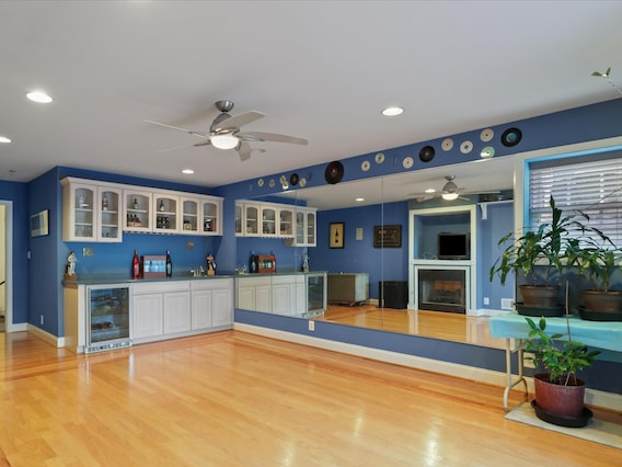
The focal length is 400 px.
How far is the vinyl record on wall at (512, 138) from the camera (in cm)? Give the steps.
Opposite edges: (500, 137), (522, 137)
Actual size ≈ 19.2 cm
Apparent size = 522 − 500 = 22 px
Depth = focal length × actual size ÷ apparent size = 400 × 19.2 ÷ 22 = 349.1 cm
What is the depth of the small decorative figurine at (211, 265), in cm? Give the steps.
Opposite edges: (211, 253), (211, 276)
Actual size ≈ 37.5 cm
Apparent size = 276 − 253 = 23 px
Depth = focal length × actual size ÷ apparent size = 400 × 37.5 ÷ 23 = 652.2 cm
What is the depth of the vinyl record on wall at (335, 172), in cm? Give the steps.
Opposite edges: (334, 161), (334, 184)
Actual size ≈ 29.0 cm
Apparent size = 184 − 161 = 23 px
Depth = focal length × actual size ÷ apparent size = 400 × 29.0 ÷ 23 = 504.3 cm
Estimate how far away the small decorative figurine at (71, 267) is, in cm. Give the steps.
Opposite edges: (71, 251), (70, 279)
Actual size ≈ 38.0 cm
Apparent size = √((71 − 70)² + (279 − 251)²) = 28 px
Depth = focal length × actual size ÷ apparent size = 400 × 38.0 ÷ 28 = 542.9 cm
